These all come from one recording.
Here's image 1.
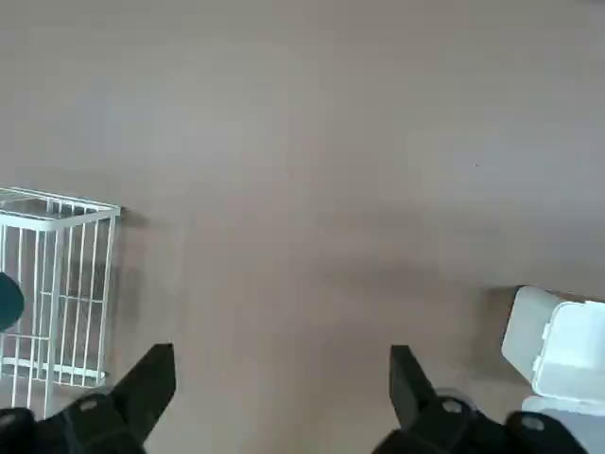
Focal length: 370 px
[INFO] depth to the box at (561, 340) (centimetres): 60.7
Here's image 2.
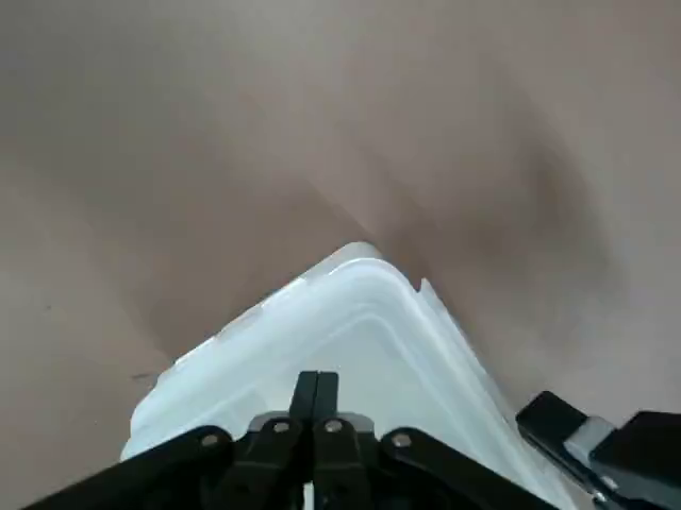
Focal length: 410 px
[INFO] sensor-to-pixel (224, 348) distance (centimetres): 18.1
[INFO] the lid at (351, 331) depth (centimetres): 16.3
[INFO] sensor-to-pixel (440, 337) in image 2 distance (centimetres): 17.3
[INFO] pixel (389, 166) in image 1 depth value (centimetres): 58.9
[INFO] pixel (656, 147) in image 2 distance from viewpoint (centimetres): 26.4
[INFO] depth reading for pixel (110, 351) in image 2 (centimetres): 30.7
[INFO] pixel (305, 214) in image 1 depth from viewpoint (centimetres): 59.9
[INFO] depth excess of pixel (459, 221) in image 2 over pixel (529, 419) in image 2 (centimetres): 6.8
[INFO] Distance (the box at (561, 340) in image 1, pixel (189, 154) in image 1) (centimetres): 68.5
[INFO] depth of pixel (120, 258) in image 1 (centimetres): 60.8
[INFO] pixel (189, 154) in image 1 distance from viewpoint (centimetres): 58.2
